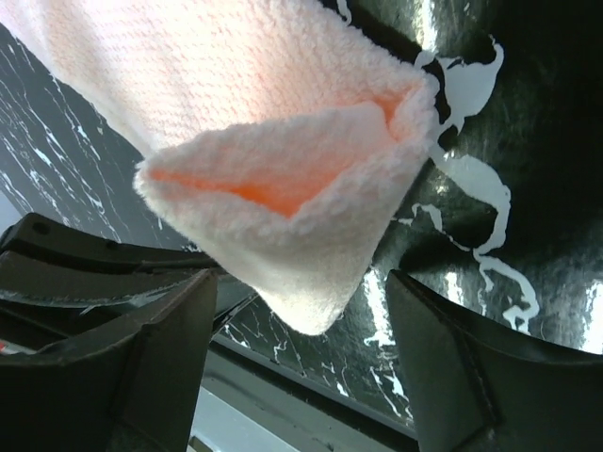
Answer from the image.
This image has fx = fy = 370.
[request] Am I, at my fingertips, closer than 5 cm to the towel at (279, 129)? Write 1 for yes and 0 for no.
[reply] 0
